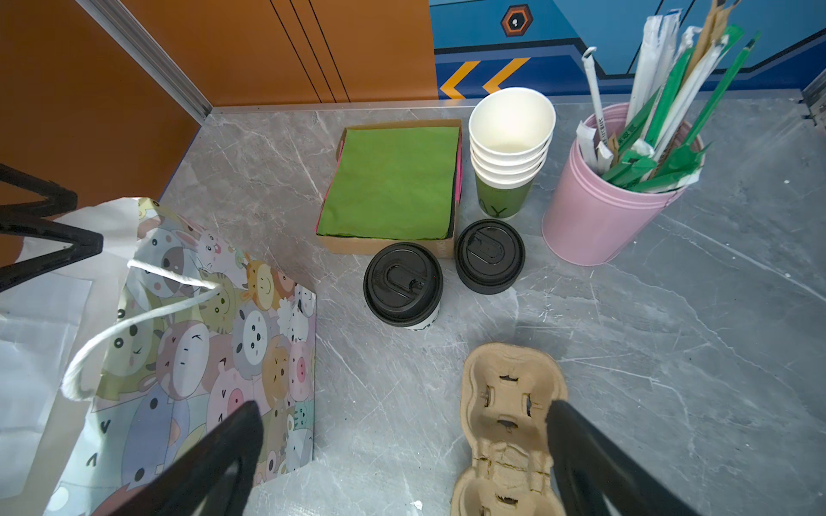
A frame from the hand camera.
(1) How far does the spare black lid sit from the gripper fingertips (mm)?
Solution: Approx. 299 mm.
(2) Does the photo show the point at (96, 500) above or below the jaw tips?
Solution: Below.
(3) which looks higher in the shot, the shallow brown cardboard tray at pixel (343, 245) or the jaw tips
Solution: The shallow brown cardboard tray at pixel (343, 245).
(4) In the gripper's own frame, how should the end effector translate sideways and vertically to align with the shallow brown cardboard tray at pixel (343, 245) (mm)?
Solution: Left: 97 mm and down: 104 mm.
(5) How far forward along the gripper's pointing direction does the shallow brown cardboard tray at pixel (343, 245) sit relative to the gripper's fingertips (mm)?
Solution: Approx. 341 mm.
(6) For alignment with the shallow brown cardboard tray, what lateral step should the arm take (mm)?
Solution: Left: 97 mm.
